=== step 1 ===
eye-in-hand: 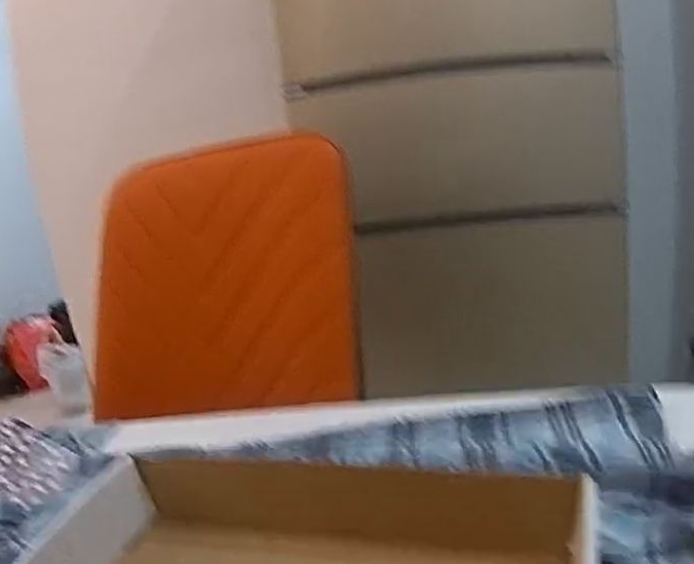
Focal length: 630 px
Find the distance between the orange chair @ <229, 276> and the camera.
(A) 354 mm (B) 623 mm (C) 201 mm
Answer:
B
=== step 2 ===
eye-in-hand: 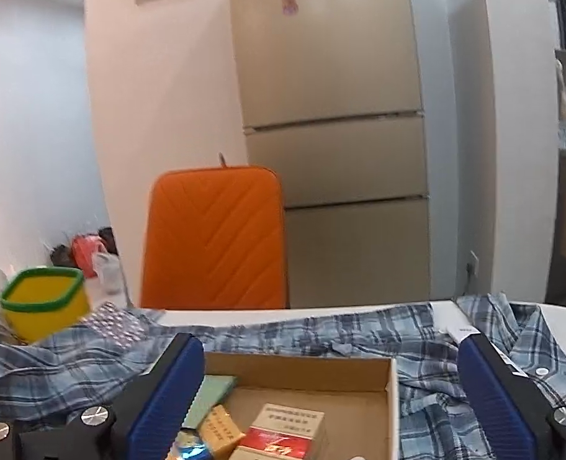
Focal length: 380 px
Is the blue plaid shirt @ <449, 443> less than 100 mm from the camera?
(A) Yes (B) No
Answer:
B
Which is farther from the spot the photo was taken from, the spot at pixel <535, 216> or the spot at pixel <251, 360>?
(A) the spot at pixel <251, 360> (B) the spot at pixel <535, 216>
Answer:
B
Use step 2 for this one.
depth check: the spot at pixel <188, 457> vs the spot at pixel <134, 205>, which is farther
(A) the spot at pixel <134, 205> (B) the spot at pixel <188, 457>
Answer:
A
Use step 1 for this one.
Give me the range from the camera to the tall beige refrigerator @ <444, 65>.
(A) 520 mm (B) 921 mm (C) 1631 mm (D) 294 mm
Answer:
B
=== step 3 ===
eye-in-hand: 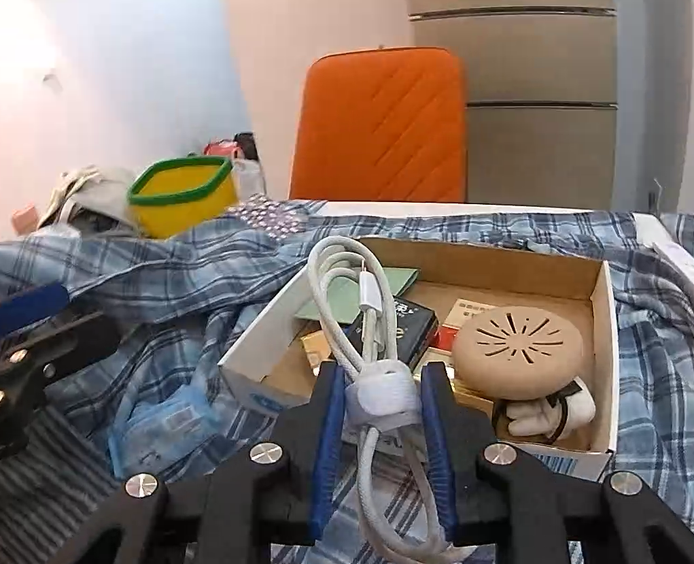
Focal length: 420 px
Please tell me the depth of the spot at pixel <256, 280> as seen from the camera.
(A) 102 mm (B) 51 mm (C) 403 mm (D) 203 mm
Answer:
C
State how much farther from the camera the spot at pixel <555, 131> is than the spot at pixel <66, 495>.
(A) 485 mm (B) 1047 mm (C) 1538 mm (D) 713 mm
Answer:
D
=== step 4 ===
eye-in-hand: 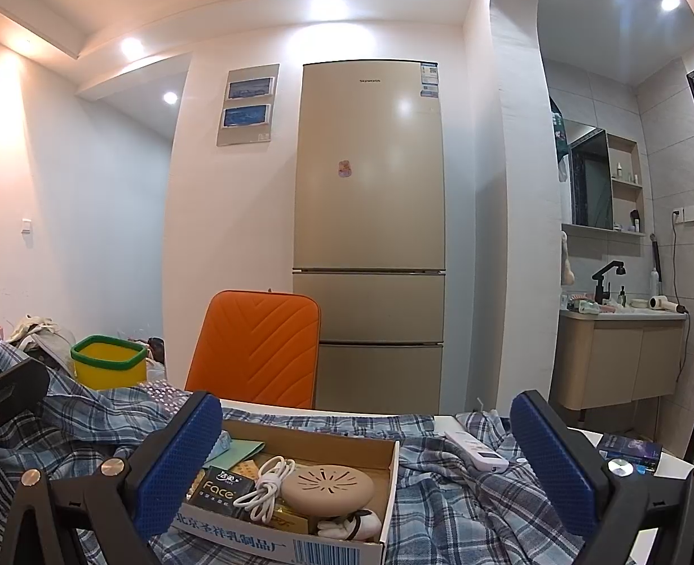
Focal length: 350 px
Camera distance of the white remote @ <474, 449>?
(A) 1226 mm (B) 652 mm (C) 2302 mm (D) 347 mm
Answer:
D
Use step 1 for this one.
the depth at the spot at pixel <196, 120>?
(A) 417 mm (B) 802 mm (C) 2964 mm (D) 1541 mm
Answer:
D
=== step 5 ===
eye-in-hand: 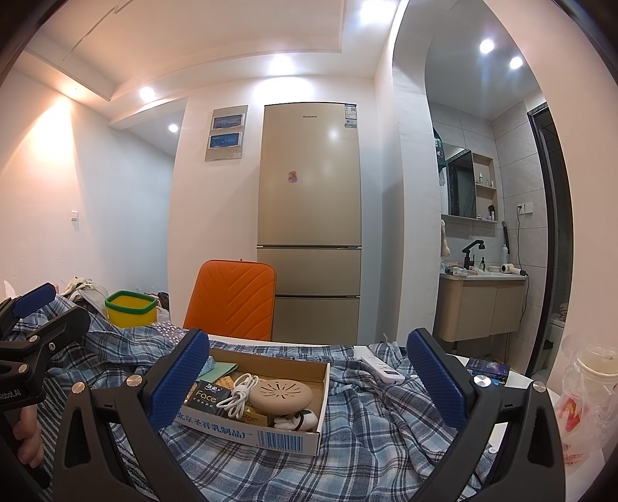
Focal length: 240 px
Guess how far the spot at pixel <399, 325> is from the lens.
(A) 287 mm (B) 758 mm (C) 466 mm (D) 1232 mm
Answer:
D
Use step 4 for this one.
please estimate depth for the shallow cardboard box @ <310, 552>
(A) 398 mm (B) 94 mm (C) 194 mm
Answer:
C
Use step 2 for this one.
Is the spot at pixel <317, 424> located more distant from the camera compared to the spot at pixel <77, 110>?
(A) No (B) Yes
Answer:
A
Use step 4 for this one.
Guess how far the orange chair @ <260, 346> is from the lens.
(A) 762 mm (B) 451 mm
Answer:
A
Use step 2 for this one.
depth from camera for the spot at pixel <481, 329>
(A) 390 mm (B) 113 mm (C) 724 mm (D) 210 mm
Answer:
A
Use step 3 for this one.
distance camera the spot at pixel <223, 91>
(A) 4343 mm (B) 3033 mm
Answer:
B
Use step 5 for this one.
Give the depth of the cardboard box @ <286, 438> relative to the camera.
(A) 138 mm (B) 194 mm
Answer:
B
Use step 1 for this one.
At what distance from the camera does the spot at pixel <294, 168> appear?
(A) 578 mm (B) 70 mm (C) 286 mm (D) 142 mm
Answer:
A
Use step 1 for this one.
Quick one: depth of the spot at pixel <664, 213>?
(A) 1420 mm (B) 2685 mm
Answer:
A
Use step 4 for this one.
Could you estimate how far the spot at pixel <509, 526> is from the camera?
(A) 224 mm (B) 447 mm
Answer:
A
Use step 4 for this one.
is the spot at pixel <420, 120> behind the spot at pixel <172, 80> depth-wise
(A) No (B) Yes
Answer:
A
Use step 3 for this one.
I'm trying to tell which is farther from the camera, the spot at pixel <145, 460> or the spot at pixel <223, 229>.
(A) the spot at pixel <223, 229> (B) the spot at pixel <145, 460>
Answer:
A
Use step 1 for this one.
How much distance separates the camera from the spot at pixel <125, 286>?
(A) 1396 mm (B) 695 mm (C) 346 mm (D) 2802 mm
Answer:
B
